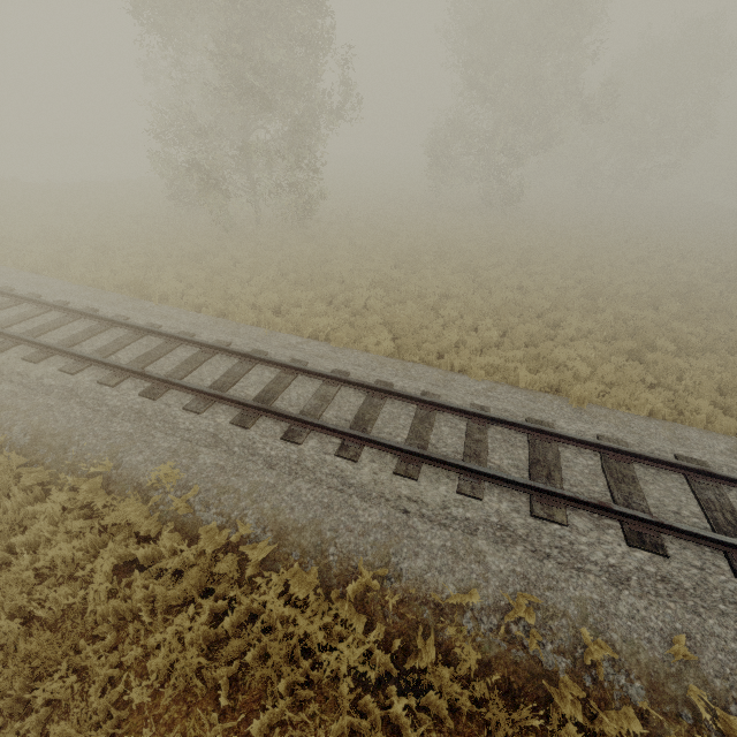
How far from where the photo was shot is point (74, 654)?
4527 millimetres

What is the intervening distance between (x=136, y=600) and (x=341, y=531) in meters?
2.76

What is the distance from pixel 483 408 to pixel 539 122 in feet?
87.3

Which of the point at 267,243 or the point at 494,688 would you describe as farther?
the point at 267,243

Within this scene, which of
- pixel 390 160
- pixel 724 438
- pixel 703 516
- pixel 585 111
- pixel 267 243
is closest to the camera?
pixel 703 516

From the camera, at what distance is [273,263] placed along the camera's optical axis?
16.1m

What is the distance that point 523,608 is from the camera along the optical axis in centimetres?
459

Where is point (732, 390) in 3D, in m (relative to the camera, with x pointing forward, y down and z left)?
(9.85, 0.60, -9.74)

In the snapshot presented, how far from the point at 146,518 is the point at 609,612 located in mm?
6759

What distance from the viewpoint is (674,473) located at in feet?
22.3

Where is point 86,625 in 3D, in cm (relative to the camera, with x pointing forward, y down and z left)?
(452, 316, 345)

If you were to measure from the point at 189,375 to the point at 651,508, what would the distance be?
9.17 m

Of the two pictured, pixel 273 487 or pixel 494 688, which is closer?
pixel 494 688

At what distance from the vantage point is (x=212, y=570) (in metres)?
5.10

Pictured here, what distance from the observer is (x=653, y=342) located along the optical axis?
12.2 meters

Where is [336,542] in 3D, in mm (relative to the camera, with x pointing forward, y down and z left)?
(5426, 2569, 466)

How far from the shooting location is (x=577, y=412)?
8344mm

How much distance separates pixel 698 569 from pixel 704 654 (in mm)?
1150

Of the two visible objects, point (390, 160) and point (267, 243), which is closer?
point (267, 243)

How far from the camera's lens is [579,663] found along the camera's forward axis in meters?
4.53

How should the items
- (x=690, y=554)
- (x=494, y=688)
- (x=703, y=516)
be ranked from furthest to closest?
(x=703, y=516) > (x=690, y=554) > (x=494, y=688)

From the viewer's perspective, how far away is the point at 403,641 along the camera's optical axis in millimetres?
4805

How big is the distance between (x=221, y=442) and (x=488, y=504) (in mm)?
4764
